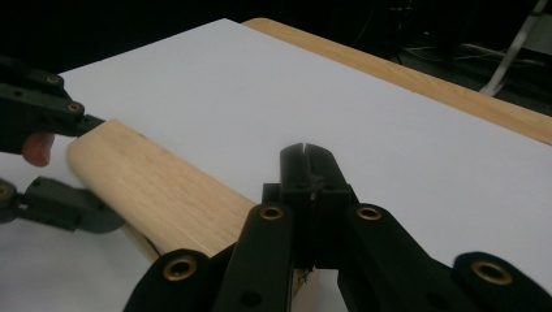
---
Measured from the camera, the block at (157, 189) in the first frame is 123 millimetres away.
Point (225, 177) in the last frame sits 271 millimetres from the camera.
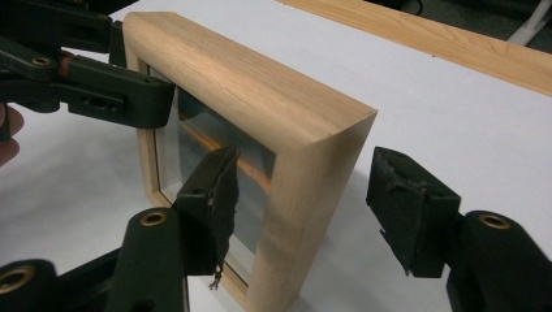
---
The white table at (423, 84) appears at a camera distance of 252 millimetres.
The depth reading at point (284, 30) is 332 millimetres.
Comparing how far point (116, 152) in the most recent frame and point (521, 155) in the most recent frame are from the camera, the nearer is point (521, 155) in the most recent frame.
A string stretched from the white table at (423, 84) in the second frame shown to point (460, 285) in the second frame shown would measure 230 millimetres.
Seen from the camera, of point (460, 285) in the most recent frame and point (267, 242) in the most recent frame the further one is point (267, 242) in the most recent frame.
